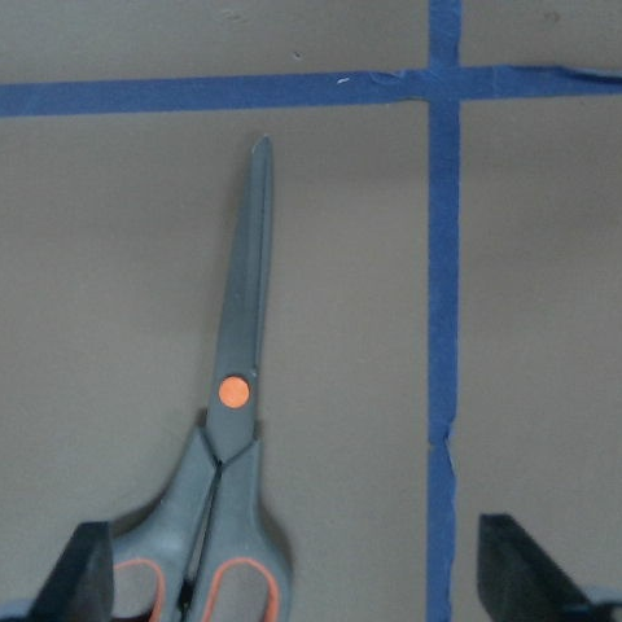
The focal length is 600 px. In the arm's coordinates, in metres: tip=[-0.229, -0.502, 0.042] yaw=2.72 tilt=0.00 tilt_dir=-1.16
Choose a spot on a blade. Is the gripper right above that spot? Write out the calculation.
Blade: at (231, 420)
Going straight down, the gripper lands at: (282, 468)
Gap right in the picture ≈ -0.017 m
Gap up in the picture ≈ 0.019 m
Picture right, in the arm's axes = (cos(yaw), sin(yaw)) = (cos(2.72), sin(2.72)) = (-0.912, 0.409)
Picture up, in the arm's axes = (-sin(yaw), cos(yaw)) = (-0.409, -0.912)
Move = gap right * picture right + gap up * picture up = -0.017 * (-0.912, 0.409) + 0.019 * (-0.409, -0.912) = (0.008, -0.024) m
New position = tip + move = (-0.229, -0.502) + (0.008, -0.024) = (-0.221, -0.526) m
Distance to move = sqrt(0.008^2 + (-0.024)^2) = 0.025 m
Lined up (within 0.02 m)? 0.025 >= 0.02, so no
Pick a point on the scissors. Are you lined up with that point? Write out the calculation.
Scissors: at (205, 524)
Going straight down, the gripper lands at: (282, 468)
Gap right in the picture ≈ -0.027 m
Gap up in the picture ≈ -0.016 m
Picture right, in the arm's axes = (cos(yaw), sin(yaw)) = (cos(2.72), sin(2.72)) = (-0.912, 0.409)
Picture up, in the arm's axes = (-sin(yaw), cos(yaw)) = (-0.409, -0.912)
Move = gap right * picture right + gap up * picture up = -0.027 * (-0.912, 0.409) + (-0.016) * (-0.409, -0.912) = (0.031, 0.004) m
New position = tip + move = (-0.229, -0.502) + (0.031, 0.004) = (-0.198, -0.498) m
Distance to move = sqrt(0.031^2 + 0.004^2) = 0.031 m
Lined up (within 0.02 m)? 0.031 >= 0.02, so no
